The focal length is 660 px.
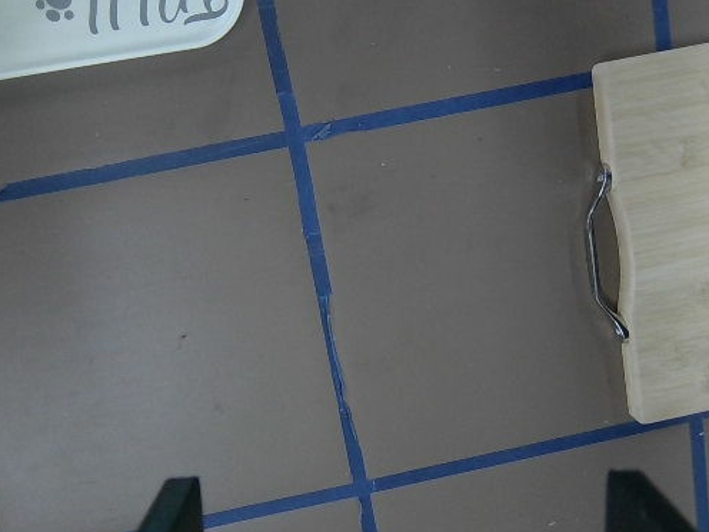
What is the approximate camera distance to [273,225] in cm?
41.3

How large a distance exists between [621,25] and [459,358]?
9.17 inches

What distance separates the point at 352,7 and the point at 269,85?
6.7cm

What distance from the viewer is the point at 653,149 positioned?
40.8 cm

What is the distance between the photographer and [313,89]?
399 mm

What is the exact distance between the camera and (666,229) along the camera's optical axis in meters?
0.419

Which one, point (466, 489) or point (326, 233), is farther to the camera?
point (466, 489)

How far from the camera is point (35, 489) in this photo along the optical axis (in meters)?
0.429

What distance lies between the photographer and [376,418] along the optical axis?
44.6 centimetres

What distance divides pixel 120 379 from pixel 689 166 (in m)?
0.380

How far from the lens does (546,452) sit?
462 mm

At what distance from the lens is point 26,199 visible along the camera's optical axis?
0.393 m

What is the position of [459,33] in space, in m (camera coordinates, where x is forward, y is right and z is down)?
(0.400, 0.064, -0.141)

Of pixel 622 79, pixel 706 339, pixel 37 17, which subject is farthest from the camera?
pixel 706 339

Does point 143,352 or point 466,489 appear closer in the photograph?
point 143,352

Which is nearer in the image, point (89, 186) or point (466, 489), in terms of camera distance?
point (89, 186)

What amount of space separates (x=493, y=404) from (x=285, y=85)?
0.817 ft

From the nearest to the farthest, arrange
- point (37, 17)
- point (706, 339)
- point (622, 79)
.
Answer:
1. point (37, 17)
2. point (622, 79)
3. point (706, 339)

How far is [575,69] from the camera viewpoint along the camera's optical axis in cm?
41.0

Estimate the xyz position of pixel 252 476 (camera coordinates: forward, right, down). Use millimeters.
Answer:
(446, -68, 140)

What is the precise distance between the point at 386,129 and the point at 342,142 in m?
0.028

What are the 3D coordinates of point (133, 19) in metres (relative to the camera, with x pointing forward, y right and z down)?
(0.380, -0.128, -0.142)

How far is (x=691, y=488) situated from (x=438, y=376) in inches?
8.10
